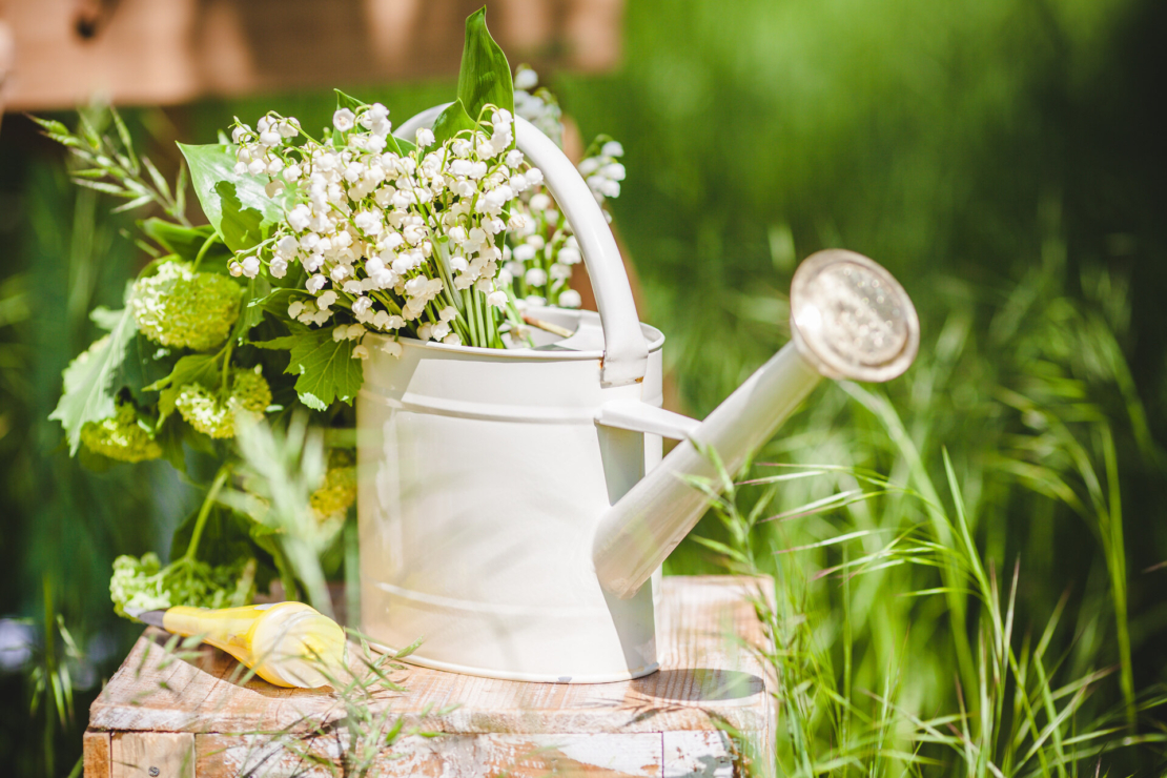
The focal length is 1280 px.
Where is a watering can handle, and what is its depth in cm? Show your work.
Position in the image: (590, 243)
Endpoints: (443, 105), (646, 369)
Span in the image = √((646 − 443)² + (369 − 105)²) = 333 px
True span ≈ 18.2 cm
Depth = focal length × true span / span in the image = 1280 × 18.2 / 333 = 70.0 cm
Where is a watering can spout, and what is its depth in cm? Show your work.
Position in the image: (819, 348)
Endpoints: (593, 560), (892, 278)
Span in the image = √((892 − 593)² + (560 − 278)²) = 411 px
True span ≈ 20.7 cm
Depth = focal length × true span / span in the image = 1280 × 20.7 / 411 = 64.5 cm
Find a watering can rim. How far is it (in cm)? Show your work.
Position in the image: (527, 352)
Endpoints: (365, 336), (664, 339)
Span in the image = √((664 − 365)² + (339 − 336)²) = 299 px
True span ≈ 16.7 cm
Depth = focal length × true span / span in the image = 1280 × 16.7 / 299 = 71.5 cm
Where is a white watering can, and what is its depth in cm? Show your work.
Position in the image: (572, 461)
Endpoints: (362, 619), (857, 256)
Span in the image = √((857 − 362)² + (619 − 256)²) = 614 px
True span ≈ 34.4 cm
Depth = focal length × true span / span in the image = 1280 × 34.4 / 614 = 71.7 cm
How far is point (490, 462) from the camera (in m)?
0.712
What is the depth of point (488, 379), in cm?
70.2
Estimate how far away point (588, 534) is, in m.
0.718
